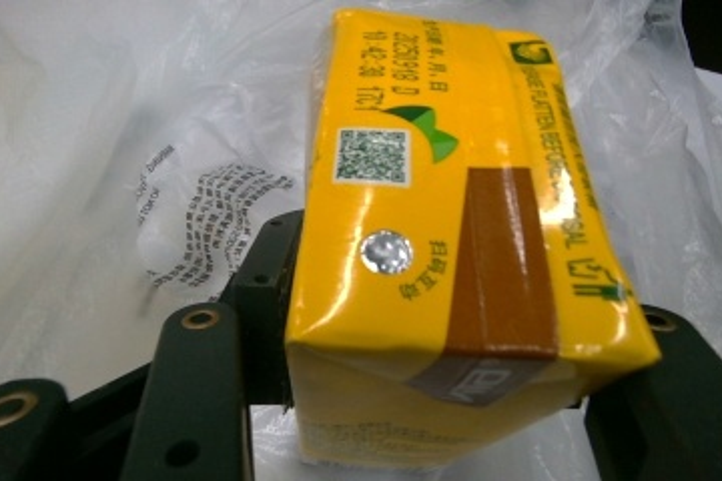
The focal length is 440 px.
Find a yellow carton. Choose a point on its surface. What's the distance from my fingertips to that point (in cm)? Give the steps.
Where the fingertips would meet: at (391, 248), depth ≈ 11.2 cm
Yellow carton: at (466, 319), depth ≈ 5.9 cm
Ahead = object depth - fingertip depth = 5.9 - 11.2 = -5.3 cm
Right of the fingertips ≈ 0.5 cm
Down from the fingertips ≈ 0.9 cm
Straight-line distance = √(ahead² + right² + down²) = √((-5.3)² + 0.5² + 0.9²) = 5.4 cm
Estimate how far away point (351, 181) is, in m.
0.069
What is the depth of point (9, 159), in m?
0.184
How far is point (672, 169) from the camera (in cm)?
21.3
